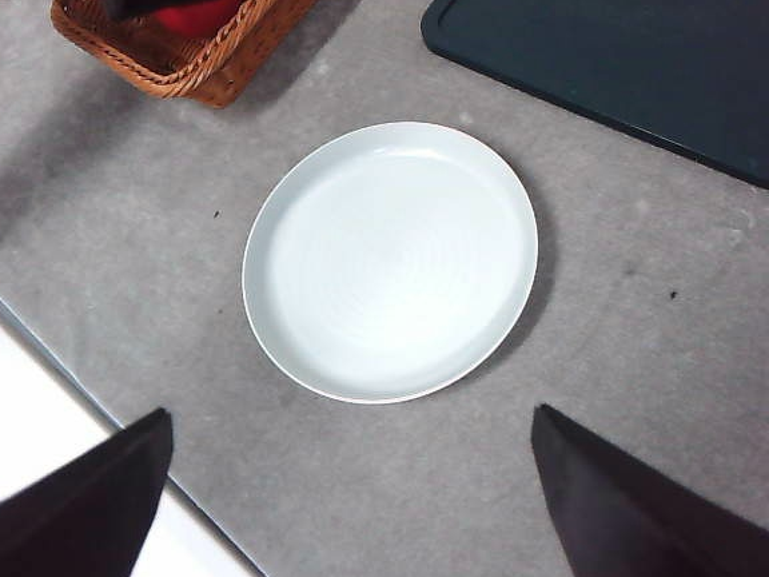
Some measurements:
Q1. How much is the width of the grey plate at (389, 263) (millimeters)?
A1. 186

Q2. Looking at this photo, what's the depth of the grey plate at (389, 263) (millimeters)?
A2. 380

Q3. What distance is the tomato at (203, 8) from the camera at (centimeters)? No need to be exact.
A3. 45

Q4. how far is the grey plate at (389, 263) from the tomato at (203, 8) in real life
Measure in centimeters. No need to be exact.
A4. 25

